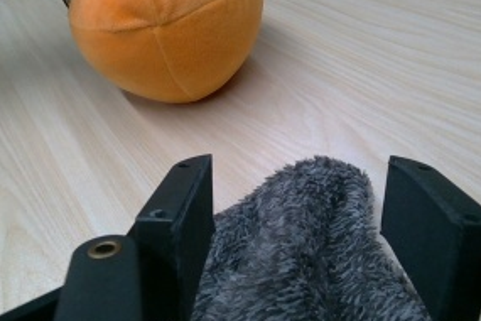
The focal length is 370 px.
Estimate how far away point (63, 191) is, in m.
0.220
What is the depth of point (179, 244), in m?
0.070
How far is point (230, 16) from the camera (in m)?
0.216
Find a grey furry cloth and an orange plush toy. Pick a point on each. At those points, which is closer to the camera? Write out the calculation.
Grey furry cloth: pixel (306, 294), depth ~ 12.5 cm
Orange plush toy: pixel (167, 7), depth ~ 19.8 cm
Comparison: 12.5 < 19.8
Answer: grey furry cloth
